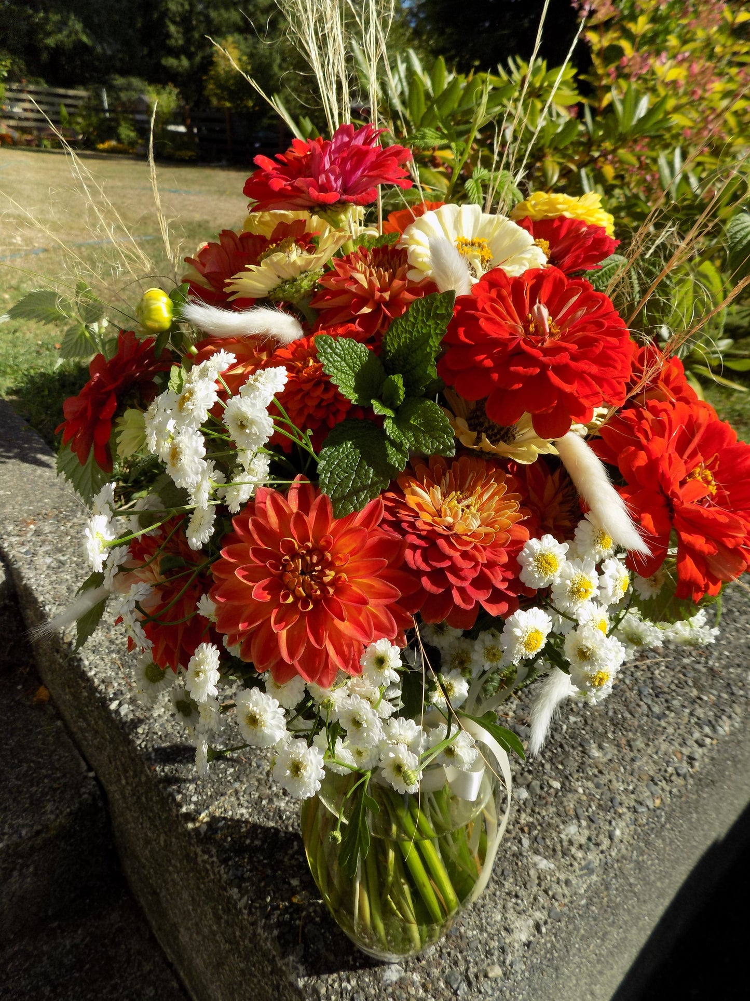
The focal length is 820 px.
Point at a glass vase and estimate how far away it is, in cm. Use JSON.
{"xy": [403, 859], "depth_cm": 47.4}
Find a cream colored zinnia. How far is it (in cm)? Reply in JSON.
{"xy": [471, 241], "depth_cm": 41.6}
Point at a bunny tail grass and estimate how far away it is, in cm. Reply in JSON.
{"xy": [599, 493], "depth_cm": 34.9}
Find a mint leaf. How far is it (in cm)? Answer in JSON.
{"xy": [417, 342], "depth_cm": 36.4}
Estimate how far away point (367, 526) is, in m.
0.35
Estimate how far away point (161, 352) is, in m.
0.42
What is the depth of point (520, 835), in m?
0.64
